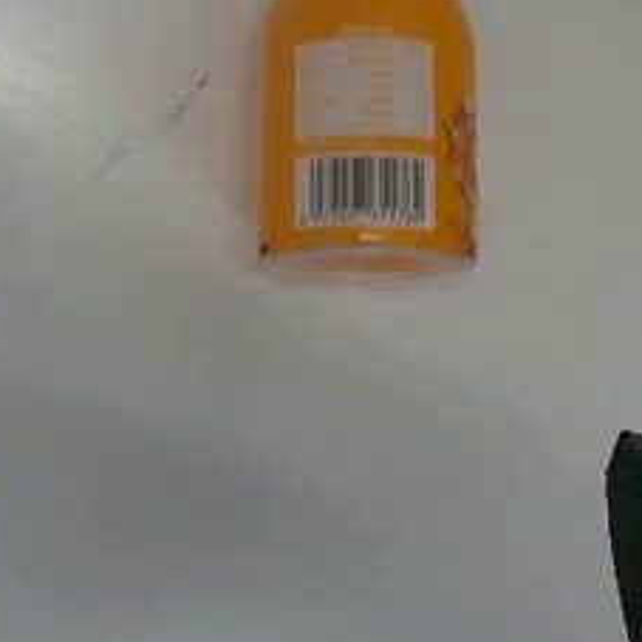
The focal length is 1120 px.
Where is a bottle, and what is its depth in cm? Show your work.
Position in the image: (366, 134)
Edges: (264, 65), (473, 65)
Apparent span = 473 − 264 = 209 px
True span ≈ 5.8 cm
Distance = focal length × true span / apparent span = 1120 × 5.8 / 209 = 31.1 cm
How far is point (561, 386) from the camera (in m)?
0.396
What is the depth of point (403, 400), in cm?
37.7
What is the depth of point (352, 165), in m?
0.289
